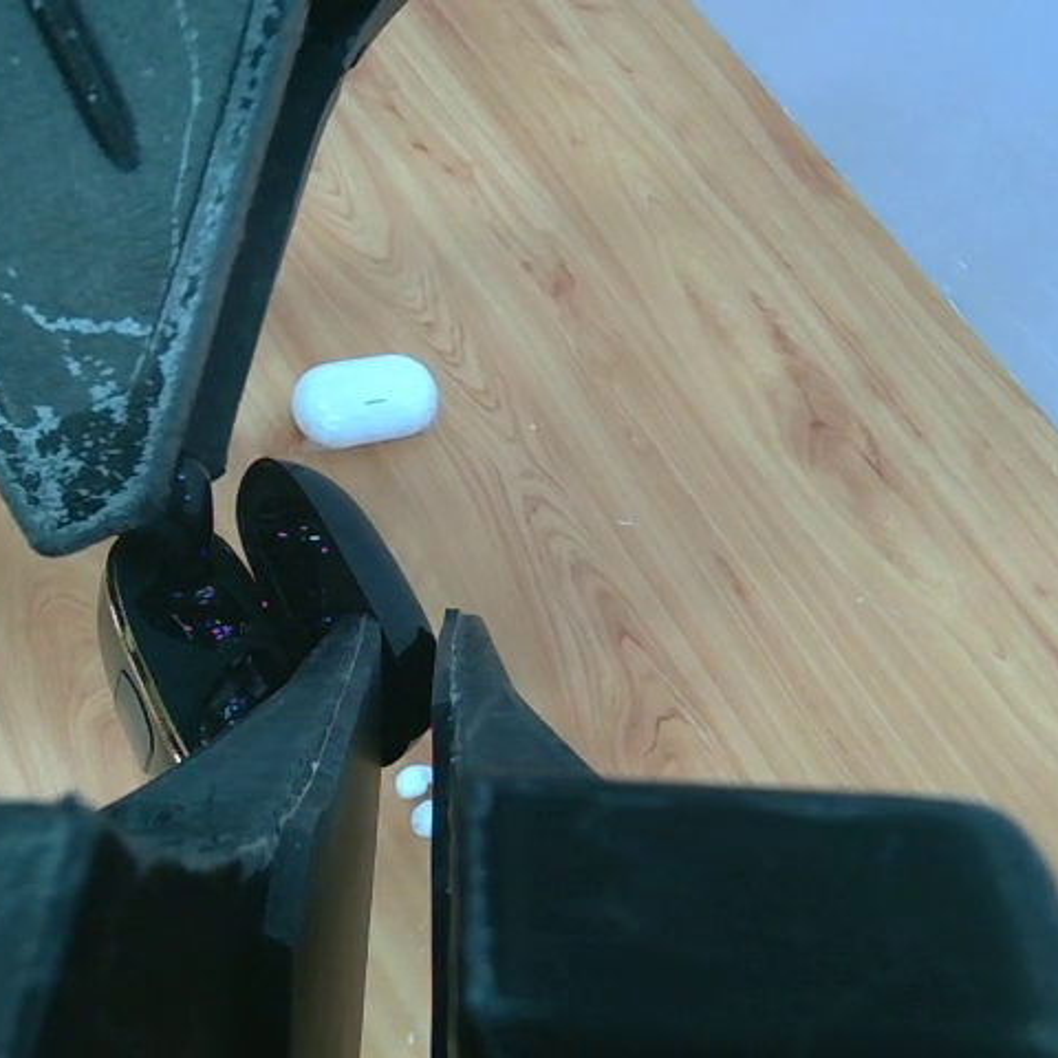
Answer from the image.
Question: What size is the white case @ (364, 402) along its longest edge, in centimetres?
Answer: roughly 6.7 cm

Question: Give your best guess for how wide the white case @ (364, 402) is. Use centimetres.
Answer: roughly 4.0 cm

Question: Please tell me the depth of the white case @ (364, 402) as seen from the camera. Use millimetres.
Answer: roughly 420 mm

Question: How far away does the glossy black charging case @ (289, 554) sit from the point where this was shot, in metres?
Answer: roughly 0.148 m

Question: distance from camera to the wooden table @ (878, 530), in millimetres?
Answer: roughly 488 mm

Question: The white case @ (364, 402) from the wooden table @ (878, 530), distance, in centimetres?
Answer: roughly 27.6 cm

